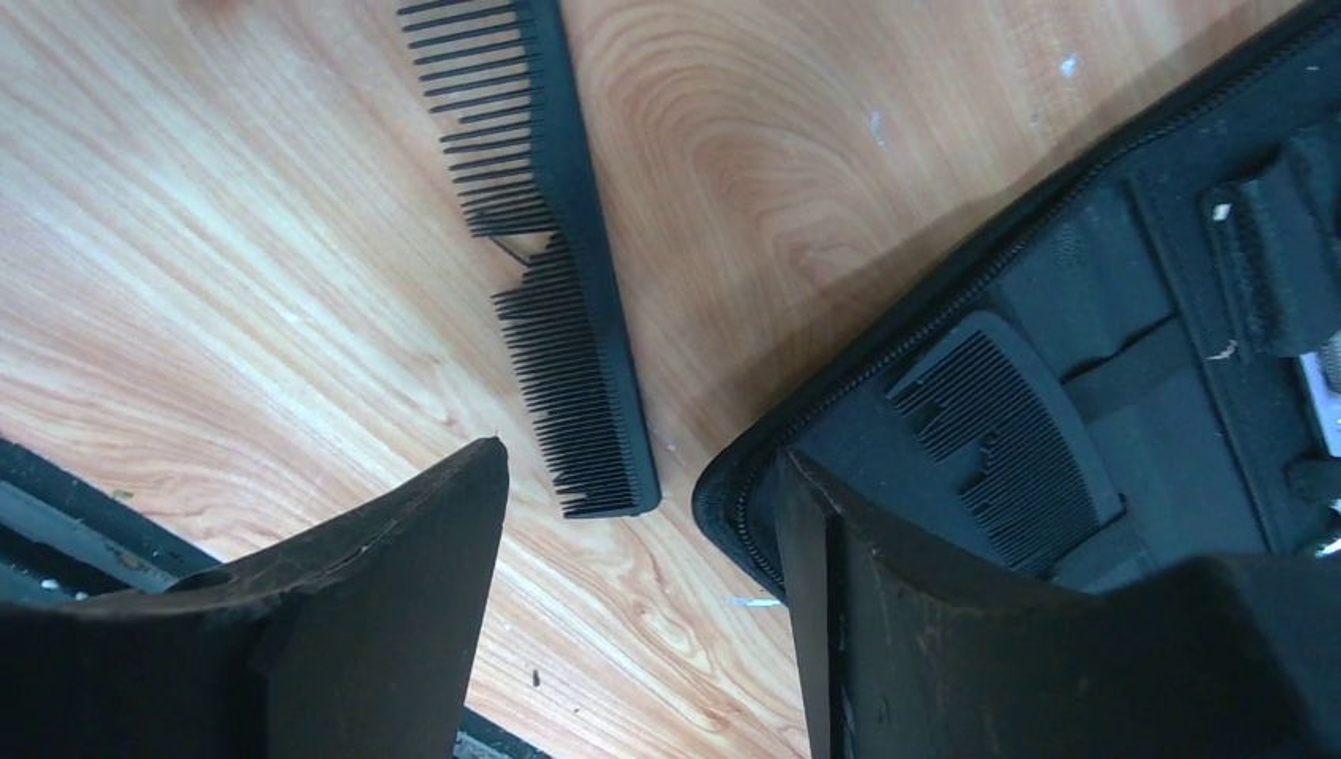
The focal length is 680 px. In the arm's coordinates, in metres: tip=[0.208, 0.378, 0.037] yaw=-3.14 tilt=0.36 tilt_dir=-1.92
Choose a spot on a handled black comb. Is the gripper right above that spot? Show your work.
Handled black comb: at (491, 46)
Spot straight below the gripper: (629, 406)
Gap right in the picture: about -0.022 m
Gap up in the picture: about 0.081 m
Picture right, in the arm's axes = (cos(yaw), sin(yaw)) = (cos(-3.14), sin(-3.14)) = (-1.000, -0.002)
Picture up, in the arm's axes = (-sin(yaw), cos(yaw)) = (0.002, -1.000)
Move = gap right * picture right + gap up * picture up = -0.022 * (-1.000, -0.002) + 0.081 * (0.002, -1.000) = (0.022, -0.081) m
Target = tip + move = (0.208, 0.378) + (0.022, -0.081) = (0.230, 0.297) m
Distance to move = sqrt(0.022^2 + (-0.081)^2) = 0.084 m
Lined up (within 0.02 m)? 0.084 >= 0.02, so no
